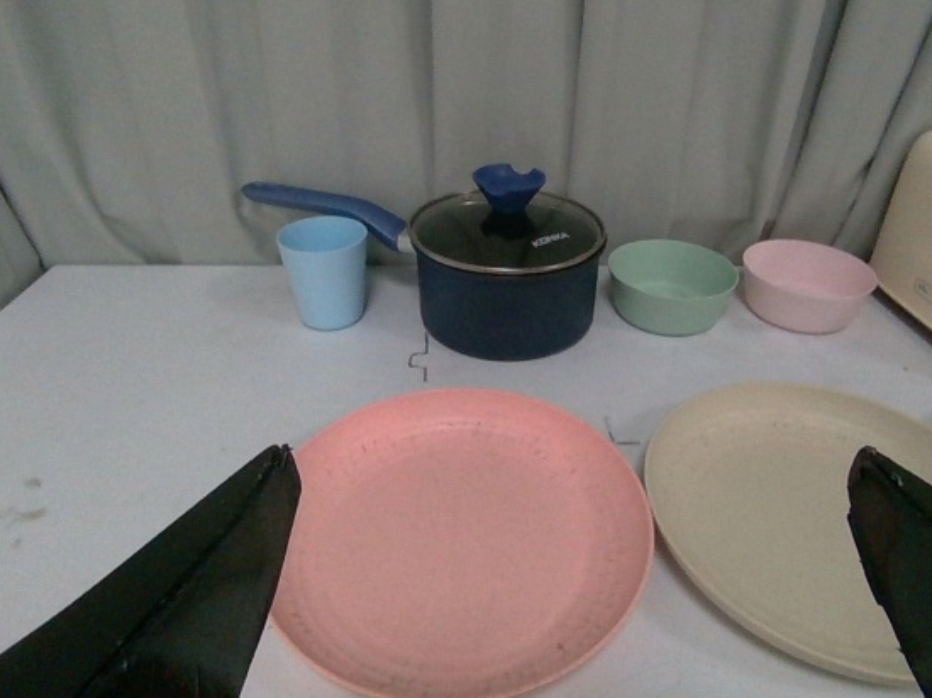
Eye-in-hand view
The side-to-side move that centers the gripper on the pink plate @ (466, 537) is three centimetres to the left.
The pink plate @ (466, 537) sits forty-two centimetres from the camera.
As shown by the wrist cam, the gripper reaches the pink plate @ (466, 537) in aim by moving down.
